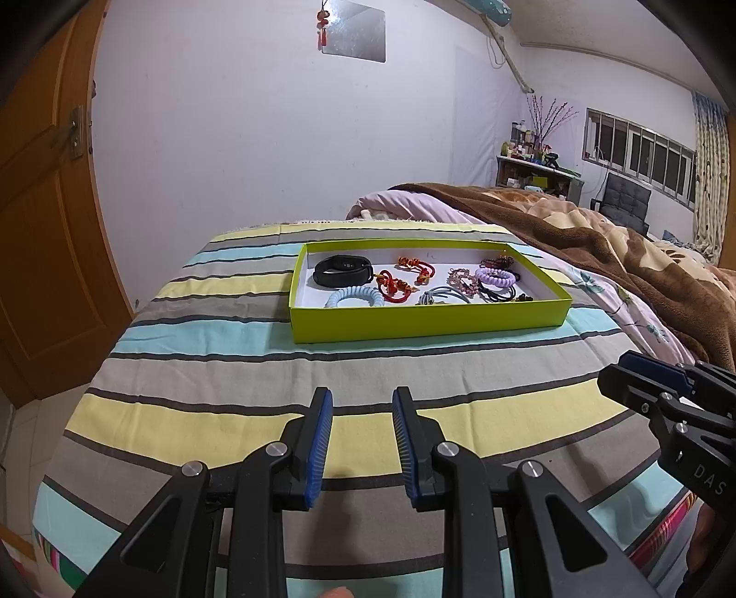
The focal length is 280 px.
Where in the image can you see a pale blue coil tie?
[354, 298]

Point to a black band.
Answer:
[343,271]

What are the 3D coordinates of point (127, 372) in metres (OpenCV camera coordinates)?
(-0.215, 0.046, 0.186)

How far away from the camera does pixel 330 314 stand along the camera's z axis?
21.4 cm

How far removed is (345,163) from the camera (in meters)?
1.324

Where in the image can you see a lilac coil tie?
(495, 277)

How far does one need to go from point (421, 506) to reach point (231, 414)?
0.149 meters

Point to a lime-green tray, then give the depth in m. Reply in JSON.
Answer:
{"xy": [428, 322], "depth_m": 0.228}

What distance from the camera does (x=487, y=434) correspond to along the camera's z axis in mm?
159

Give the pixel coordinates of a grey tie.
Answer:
[444, 293]

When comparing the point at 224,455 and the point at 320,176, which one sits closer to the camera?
the point at 224,455

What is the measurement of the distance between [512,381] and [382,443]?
0.114 meters

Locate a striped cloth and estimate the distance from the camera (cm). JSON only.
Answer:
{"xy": [230, 368], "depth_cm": 20.3}

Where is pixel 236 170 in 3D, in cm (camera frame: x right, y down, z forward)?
(-57.5, -67.6, 104.5)

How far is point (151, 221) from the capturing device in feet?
3.040

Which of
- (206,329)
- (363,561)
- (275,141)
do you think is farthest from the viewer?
(275,141)

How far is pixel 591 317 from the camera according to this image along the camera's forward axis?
0.865 feet

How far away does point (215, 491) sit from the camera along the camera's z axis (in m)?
0.061

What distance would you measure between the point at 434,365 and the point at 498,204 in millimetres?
751

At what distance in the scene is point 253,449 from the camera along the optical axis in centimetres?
14.9

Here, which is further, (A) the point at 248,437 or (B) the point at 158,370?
(B) the point at 158,370

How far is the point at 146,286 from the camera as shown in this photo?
104.5cm

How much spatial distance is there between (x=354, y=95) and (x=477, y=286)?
141.3cm
